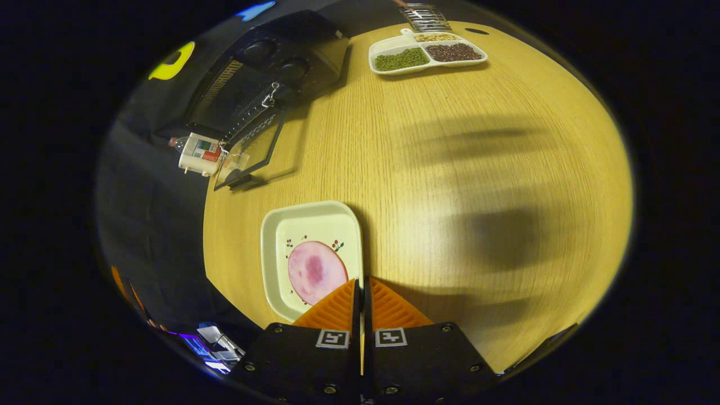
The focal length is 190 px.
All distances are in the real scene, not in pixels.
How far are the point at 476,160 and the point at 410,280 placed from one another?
114 millimetres

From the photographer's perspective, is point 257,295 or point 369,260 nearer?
point 369,260

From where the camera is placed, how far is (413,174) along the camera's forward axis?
135mm

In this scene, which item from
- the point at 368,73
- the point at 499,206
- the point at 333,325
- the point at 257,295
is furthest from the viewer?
the point at 257,295

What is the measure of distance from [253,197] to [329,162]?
0.18 meters

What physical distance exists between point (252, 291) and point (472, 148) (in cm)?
38.0

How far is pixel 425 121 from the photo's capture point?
5.28 inches

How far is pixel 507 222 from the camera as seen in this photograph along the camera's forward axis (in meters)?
0.09

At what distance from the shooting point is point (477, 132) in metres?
0.11

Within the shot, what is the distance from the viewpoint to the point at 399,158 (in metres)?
0.14

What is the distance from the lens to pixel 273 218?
7.77 inches

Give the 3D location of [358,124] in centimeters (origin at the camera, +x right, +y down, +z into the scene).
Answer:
(-0.3, -9.8, 17.3)

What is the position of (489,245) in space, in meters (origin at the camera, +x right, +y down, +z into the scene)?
(0.087, 0.030, 0.098)

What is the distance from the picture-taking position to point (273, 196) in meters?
0.23

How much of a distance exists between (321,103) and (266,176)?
0.15 meters

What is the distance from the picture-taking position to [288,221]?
19.8 cm

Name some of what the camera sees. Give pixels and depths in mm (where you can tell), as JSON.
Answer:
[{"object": "cream square plate", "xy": [306, 225], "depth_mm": 183}, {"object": "black electric oven", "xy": [269, 73]}, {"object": "small metal rack", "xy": [425, 15]}, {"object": "wooden table", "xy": [450, 168], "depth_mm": 120}]

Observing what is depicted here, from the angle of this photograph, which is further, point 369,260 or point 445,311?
point 369,260
